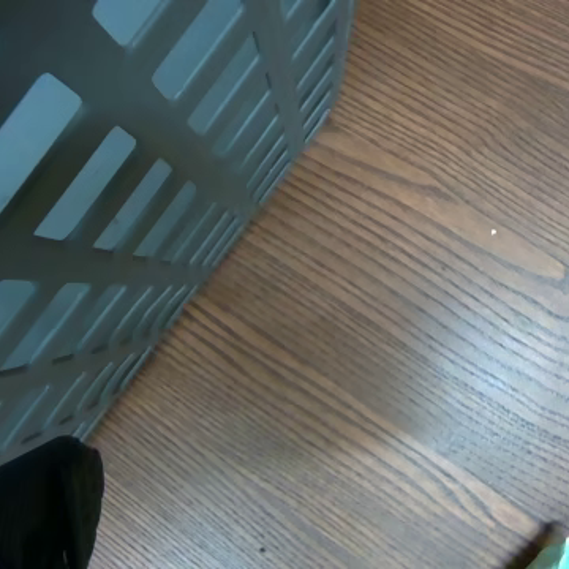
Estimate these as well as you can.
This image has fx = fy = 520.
How far is the grey basket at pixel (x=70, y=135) beyond where the jaws currently end, along the gripper axis? Report lengths in inches. Leave out the unit.
1.2

left or right of the jaws: the grey basket
left

How much should the hand move up or down, in its own frame, to line up with the grey basket? Report lengths in inches.
2.2 up

